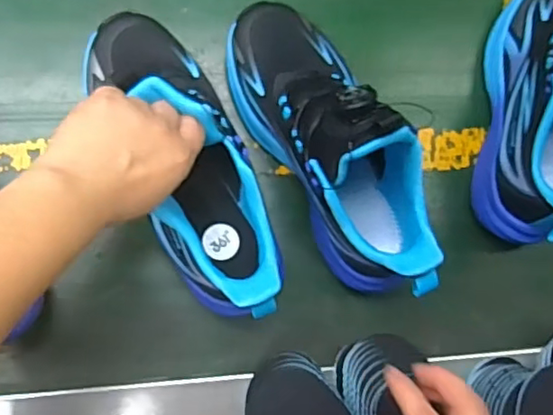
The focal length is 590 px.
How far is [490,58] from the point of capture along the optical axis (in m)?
0.520

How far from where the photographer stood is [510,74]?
0.492 metres

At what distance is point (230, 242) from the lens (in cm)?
44.7

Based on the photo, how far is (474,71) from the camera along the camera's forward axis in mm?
544

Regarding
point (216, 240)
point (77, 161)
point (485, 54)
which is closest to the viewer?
point (77, 161)

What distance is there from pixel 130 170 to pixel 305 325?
21.4 centimetres

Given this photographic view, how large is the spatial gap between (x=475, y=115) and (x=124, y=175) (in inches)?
13.02

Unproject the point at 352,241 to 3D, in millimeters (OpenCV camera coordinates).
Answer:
(52, 24, 404)

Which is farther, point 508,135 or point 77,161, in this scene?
point 508,135

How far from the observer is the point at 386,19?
54.2 centimetres

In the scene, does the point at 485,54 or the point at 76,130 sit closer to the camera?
the point at 76,130

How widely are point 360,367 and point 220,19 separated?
302 mm

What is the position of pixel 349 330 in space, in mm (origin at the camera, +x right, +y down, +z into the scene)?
(61, 104, 487)

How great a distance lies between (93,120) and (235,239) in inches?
5.89

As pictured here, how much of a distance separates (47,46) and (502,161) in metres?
0.365

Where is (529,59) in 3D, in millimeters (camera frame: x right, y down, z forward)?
(200, -115, 482)

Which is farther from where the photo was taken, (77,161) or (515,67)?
(515,67)

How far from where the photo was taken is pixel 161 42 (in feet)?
1.453

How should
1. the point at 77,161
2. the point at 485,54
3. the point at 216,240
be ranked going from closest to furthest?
1. the point at 77,161
2. the point at 216,240
3. the point at 485,54

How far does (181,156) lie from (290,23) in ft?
0.534

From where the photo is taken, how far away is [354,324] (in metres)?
0.488

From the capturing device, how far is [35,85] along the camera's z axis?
1.554 ft

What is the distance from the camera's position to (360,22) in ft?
1.766
